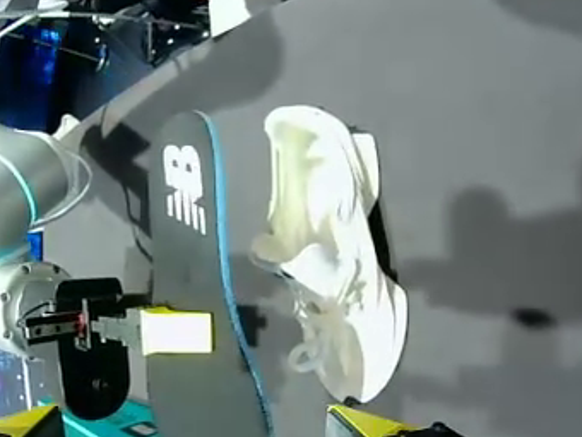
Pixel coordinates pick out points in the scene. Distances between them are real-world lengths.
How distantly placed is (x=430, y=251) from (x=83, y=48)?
9.508ft

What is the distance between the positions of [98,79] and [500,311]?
2577 millimetres

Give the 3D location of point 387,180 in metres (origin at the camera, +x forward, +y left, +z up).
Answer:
(0.383, -0.105, 0.043)

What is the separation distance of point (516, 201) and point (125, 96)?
2.207ft

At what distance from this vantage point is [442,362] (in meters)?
0.328

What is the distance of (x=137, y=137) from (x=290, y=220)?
399mm

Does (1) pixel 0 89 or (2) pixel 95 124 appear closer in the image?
(2) pixel 95 124

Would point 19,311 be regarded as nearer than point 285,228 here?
Yes

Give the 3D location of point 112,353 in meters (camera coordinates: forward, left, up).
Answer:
(0.235, 0.133, -0.100)

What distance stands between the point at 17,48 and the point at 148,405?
268.0cm

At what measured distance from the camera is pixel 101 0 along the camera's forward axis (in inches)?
47.38

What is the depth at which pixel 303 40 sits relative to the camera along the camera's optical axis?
1.482 ft

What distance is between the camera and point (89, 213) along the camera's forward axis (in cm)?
66.8

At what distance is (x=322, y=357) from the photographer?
325 mm

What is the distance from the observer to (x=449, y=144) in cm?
35.3

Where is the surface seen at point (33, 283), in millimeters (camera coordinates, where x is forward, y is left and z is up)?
(244, 213, -48)

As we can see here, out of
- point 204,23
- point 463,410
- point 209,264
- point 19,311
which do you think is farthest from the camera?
point 204,23

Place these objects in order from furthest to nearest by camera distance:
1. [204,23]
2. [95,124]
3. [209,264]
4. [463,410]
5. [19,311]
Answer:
[204,23]
[95,124]
[463,410]
[19,311]
[209,264]

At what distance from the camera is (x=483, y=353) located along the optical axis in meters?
0.308

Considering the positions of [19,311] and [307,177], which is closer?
[19,311]

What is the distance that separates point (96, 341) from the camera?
0.666 ft

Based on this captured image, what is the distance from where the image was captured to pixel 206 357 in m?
0.183

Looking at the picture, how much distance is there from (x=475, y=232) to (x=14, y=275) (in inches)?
17.17
